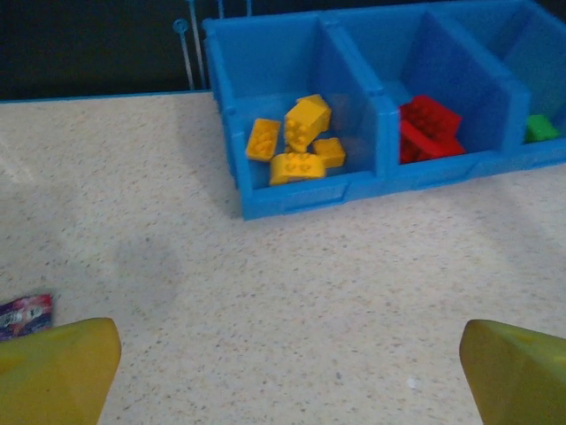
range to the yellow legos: 0.398 metres.
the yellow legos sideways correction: Right by 0.008 metres.
